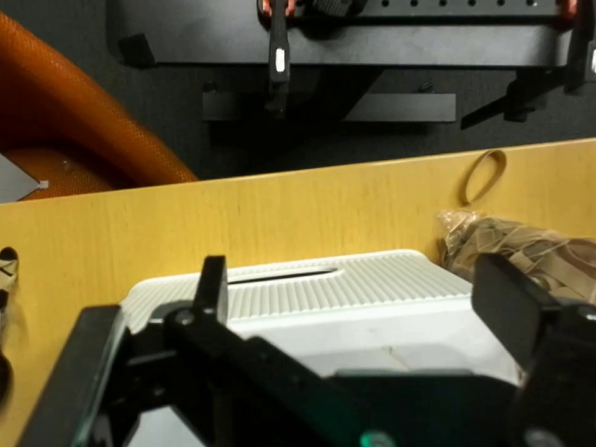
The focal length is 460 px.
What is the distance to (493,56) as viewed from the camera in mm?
434

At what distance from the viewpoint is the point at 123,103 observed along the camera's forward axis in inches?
45.60

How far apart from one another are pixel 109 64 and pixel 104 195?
2.883 ft

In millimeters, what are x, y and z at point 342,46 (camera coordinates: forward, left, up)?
(426, -41, 164)

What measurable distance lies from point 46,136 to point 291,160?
0.61 meters

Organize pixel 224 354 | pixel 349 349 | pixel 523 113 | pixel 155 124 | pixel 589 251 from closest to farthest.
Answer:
pixel 224 354
pixel 349 349
pixel 589 251
pixel 523 113
pixel 155 124

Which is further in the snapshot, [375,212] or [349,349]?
[375,212]

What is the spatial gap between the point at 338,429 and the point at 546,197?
439 mm

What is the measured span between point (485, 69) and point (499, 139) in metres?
0.85

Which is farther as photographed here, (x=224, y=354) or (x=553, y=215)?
(x=553, y=215)

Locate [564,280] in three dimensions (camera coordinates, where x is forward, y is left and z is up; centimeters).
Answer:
(30.6, -17.2, -3.7)

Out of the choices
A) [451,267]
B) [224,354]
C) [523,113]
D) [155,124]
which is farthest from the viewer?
[155,124]

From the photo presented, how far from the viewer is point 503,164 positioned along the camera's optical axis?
43.7 centimetres

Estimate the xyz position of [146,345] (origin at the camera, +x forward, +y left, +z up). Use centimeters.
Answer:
(10.9, 3.7, -3.0)

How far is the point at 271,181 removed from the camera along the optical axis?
43.0 centimetres

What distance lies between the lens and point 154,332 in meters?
0.11

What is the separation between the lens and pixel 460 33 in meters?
0.43

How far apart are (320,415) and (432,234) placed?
38.3 centimetres

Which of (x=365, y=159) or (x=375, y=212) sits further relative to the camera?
(x=365, y=159)

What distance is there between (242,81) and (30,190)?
0.62 metres

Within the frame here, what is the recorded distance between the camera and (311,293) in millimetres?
319

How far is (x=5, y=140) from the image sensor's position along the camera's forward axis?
70.2 cm

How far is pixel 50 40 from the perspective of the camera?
1147 mm
